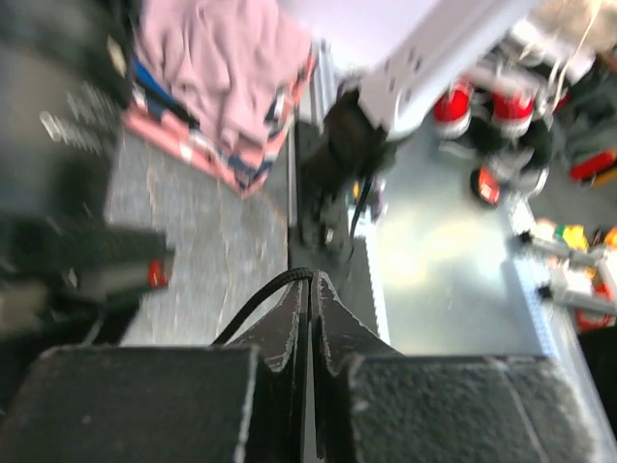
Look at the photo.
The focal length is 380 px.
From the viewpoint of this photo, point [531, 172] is 73 centimeters away.
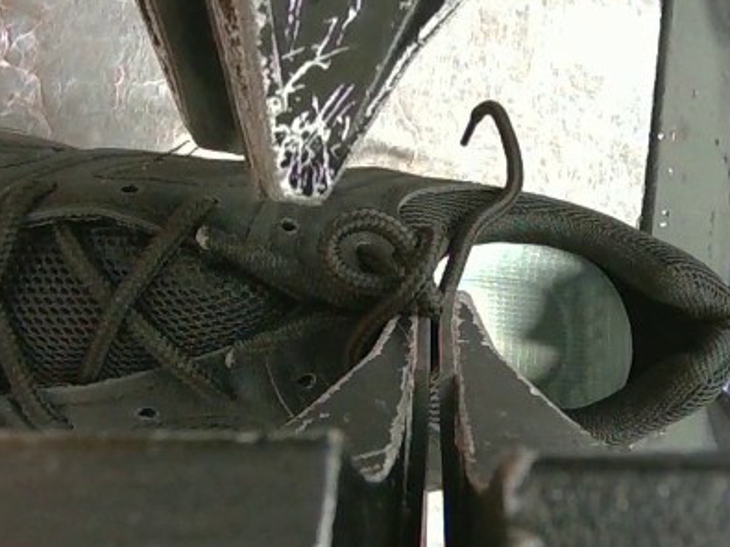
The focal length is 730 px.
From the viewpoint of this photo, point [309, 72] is 9 centimeters away.
